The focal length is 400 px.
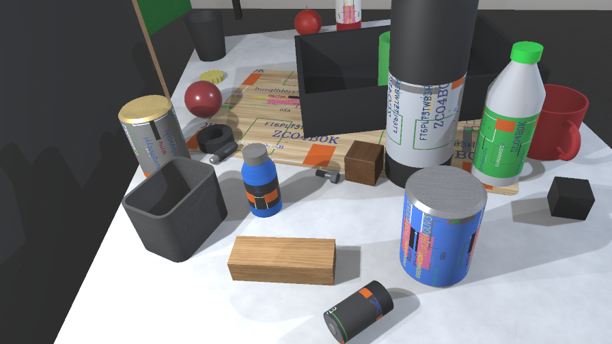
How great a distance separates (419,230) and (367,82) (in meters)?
0.463

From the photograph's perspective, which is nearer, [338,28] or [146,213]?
[146,213]

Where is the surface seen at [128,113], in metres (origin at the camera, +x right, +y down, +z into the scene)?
(-0.243, -0.080, 0.547)

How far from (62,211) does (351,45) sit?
615mm

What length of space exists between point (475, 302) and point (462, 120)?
1.111 feet

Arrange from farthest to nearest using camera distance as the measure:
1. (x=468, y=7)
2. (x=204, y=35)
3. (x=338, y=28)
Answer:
(x=338, y=28) > (x=204, y=35) > (x=468, y=7)

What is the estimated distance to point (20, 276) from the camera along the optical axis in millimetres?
562

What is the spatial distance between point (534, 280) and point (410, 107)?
0.225m

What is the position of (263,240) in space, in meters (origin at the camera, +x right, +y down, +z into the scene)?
(-0.048, 0.078, 0.452)

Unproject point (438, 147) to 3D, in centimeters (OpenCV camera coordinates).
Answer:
(16.3, -3.0, 49.0)

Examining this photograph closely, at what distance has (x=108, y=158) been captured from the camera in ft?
2.715

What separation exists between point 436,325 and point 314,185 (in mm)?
247

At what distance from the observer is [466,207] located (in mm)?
353

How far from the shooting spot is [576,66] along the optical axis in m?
2.370

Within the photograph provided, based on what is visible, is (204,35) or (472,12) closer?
(472,12)

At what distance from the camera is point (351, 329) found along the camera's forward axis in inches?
14.38

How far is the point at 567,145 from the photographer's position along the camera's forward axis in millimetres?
542

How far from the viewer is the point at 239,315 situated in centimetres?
41.5

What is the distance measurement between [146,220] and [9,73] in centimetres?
34.5

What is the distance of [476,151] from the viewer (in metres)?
0.526

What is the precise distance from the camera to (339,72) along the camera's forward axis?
0.821 meters

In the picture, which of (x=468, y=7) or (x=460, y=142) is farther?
(x=460, y=142)

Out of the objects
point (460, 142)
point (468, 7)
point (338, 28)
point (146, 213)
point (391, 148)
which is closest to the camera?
point (468, 7)
